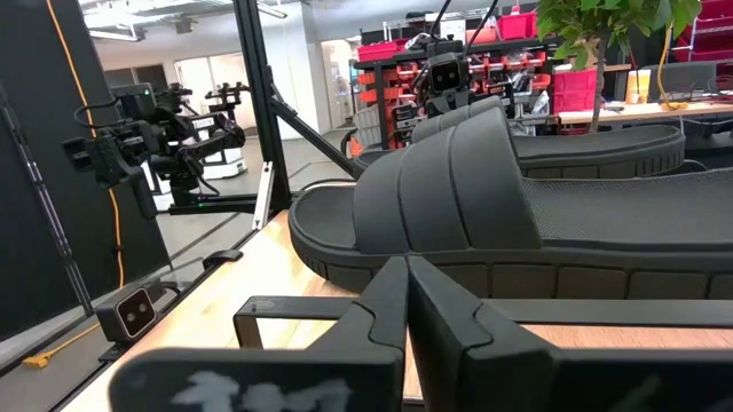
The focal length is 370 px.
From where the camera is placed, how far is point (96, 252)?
187.9 centimetres

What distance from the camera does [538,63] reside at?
1.923 metres

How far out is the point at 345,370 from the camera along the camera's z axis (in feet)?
0.113

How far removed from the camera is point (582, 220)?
0.564ft

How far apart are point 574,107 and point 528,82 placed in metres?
0.351

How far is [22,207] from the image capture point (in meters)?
1.579

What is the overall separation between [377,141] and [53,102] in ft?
5.741

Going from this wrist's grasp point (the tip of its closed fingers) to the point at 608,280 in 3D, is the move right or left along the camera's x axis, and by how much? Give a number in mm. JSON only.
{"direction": "right", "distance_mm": 91}

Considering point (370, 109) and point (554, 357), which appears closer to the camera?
point (554, 357)

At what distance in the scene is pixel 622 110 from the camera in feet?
6.395

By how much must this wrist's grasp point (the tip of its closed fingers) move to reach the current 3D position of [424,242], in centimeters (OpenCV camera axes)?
(1.5, -0.3, 5.8)

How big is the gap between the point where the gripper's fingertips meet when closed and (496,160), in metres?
0.075

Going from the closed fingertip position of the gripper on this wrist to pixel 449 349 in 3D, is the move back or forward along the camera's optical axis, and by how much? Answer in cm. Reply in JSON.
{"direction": "back", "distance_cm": 4.4}

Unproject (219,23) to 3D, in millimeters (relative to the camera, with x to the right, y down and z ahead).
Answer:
(-1662, -2062, 4107)

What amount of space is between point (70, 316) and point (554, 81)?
2755 mm

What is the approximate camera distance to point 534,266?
160 millimetres

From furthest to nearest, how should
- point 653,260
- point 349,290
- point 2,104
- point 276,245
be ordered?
point 2,104, point 276,245, point 349,290, point 653,260

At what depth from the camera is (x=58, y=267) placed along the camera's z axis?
1723 mm

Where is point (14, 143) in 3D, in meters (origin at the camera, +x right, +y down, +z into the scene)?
(-1.483, -0.271, 1.540)

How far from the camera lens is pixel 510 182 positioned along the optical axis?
0.499 feet

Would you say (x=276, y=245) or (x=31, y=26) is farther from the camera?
(x=31, y=26)

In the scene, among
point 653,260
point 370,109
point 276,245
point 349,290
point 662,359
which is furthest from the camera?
point 370,109

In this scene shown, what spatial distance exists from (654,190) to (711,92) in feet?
8.781

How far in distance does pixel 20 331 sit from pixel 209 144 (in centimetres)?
148.9

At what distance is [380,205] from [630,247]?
0.350 ft

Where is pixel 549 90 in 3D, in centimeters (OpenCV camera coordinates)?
(97.5, -63.3, 198.9)

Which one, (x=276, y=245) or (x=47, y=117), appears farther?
(x=47, y=117)
